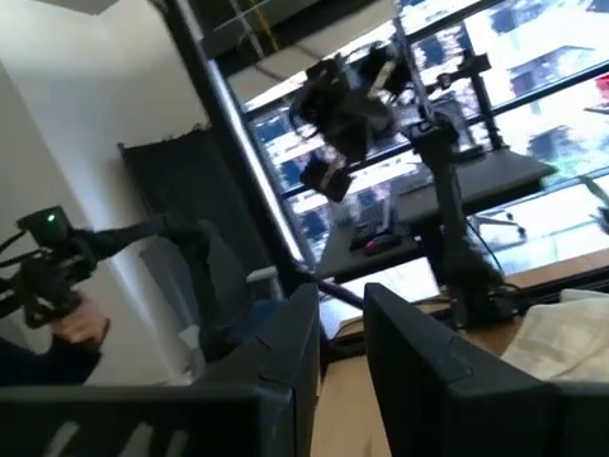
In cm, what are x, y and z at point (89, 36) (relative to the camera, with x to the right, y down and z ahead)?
(-185.1, -165.3, 351.5)

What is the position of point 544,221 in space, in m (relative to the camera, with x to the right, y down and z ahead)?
(1.882, -0.054, 3.184)

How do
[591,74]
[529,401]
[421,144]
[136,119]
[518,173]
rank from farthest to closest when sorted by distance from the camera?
[136,119]
[591,74]
[518,173]
[421,144]
[529,401]

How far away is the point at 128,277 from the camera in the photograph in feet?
10.750

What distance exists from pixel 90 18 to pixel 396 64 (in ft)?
13.213

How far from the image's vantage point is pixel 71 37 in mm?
3368

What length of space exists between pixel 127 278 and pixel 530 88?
3.598 metres

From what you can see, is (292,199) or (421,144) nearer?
(421,144)

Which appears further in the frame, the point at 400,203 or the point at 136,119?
the point at 136,119

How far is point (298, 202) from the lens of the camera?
3.818 meters

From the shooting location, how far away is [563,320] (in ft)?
2.152

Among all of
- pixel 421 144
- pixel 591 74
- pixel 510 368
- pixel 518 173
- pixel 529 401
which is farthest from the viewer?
pixel 591 74

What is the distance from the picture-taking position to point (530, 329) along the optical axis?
690 millimetres

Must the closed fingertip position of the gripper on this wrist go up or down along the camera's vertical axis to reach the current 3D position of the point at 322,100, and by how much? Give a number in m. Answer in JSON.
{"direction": "up", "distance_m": 0.174}

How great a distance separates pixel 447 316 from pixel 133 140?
3436 mm

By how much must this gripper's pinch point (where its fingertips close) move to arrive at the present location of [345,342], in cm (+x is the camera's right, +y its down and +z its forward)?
(8.6, 24.8, 85.3)

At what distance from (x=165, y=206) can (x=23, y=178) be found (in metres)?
1.028

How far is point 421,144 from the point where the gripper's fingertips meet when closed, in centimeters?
75.6

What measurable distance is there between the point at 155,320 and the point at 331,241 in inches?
93.08

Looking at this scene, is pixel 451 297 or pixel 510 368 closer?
pixel 510 368

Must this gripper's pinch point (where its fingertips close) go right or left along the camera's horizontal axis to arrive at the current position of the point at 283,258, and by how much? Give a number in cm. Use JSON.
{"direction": "left", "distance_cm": 5.6}

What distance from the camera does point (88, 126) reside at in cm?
325.7

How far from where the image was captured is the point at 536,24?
317.6 cm

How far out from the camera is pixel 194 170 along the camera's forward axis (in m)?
3.429

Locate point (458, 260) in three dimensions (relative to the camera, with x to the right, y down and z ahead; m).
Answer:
(0.303, 0.064, 0.804)

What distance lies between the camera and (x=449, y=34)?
331.6 cm
